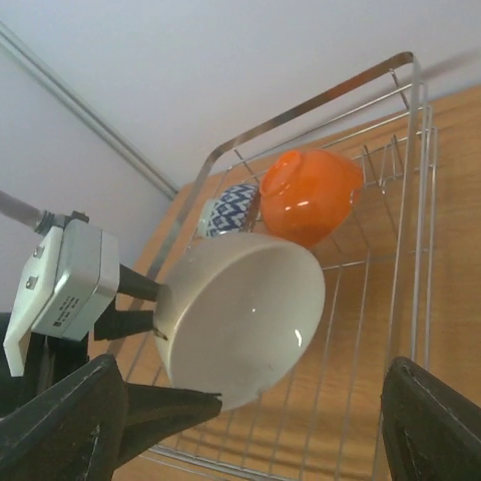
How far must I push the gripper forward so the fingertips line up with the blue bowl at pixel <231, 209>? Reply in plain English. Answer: Roughly 325 mm.
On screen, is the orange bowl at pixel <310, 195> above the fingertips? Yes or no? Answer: Yes.
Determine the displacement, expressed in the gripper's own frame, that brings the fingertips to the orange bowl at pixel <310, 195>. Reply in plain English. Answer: Shift 49 mm right, 49 mm down and 265 mm forward.
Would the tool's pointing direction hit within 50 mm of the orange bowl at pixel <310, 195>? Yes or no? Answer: No.
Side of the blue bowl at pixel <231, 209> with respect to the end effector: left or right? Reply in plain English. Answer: Easy: left.
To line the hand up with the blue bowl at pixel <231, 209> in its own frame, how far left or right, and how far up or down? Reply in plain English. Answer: Aligning the claw with the blue bowl at pixel <231, 209> in gripper coordinates takes 25 mm left and 87 mm down.
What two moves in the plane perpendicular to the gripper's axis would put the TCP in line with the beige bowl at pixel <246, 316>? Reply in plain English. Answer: In the end effector's frame, pointing the fingers straight at the beige bowl at pixel <246, 316> calls for a shift of 6 mm left and 87 mm down.
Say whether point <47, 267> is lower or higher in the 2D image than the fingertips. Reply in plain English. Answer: In the 2D image, point <47, 267> appears higher than the fingertips.
